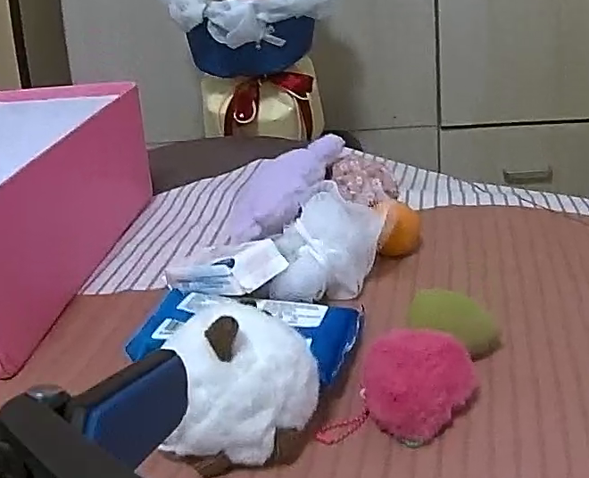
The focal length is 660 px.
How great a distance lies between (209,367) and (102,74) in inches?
41.65

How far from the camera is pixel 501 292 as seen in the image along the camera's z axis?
0.434 meters

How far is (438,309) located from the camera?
0.359 meters

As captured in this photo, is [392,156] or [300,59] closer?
[300,59]

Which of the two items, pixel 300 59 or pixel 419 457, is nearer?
pixel 419 457

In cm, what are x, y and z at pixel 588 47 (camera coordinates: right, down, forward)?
(54.6, -36.0, 112.6)

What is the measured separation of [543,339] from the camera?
38.2cm

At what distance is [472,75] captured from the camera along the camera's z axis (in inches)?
46.18

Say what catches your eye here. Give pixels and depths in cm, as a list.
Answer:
- magenta pompom [418,383]: 31.2 cm
- white plush [244,391]: 28.9 cm
- striped pink-brown tablecloth [521,253]: 48.0 cm
- olive-green sponge [454,322]: 35.4 cm

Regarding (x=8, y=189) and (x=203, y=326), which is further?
(x=8, y=189)

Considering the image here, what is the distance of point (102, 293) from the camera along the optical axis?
47.3cm

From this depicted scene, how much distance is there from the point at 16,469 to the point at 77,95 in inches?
22.13

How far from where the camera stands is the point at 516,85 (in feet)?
3.856

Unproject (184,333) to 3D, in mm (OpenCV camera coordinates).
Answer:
(-52, 44, 307)

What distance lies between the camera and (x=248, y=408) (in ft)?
0.952

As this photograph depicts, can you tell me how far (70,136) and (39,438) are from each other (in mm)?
416

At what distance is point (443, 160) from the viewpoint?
1.254 meters

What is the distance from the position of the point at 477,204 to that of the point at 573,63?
75.2 cm
